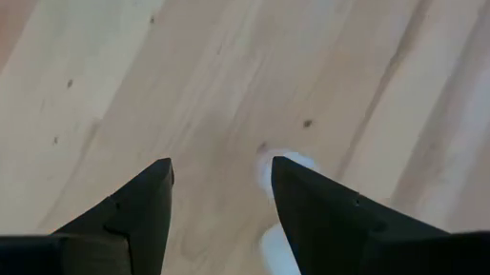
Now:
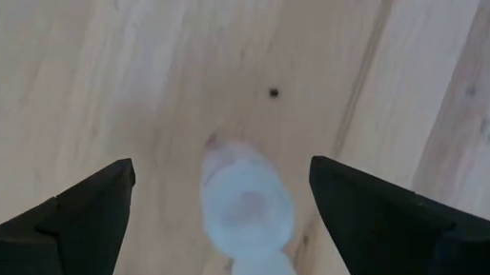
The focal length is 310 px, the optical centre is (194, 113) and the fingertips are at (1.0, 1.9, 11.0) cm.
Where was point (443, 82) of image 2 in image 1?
[416, 137]
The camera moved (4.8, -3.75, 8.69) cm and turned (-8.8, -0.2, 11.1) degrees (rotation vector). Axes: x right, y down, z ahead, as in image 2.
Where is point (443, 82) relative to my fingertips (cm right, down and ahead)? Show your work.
Match in image 1: (416, 137)
Lens distortion: small
With the camera's turn undone = (416, 137) rotated by (8.8, 0.2, -11.1) degrees = (416, 46)
Disparity in y = 46 − 82 = -36 px
Pixels from centre = 46 − 113 = -67 px
Depth = (focal length × move down − pixels from centre × move ahead) / disparity = (310 × (-3.75) − (-67) × 8.69) / (-36) = (-1162.5 − (-582.23)) / (-36) = -580.27 / (-36) = 16.1 cm
Right of the camera ≈ 13.2 cm
Down from the camera ≈ -1.6 cm
Offset = (right, down, depth) − fingertips = (13.2, -1.6, 16.1) − (1.0, 1.9, 11.0) = (12.2, -3.5, 5.1) cm
Between the fingers? no
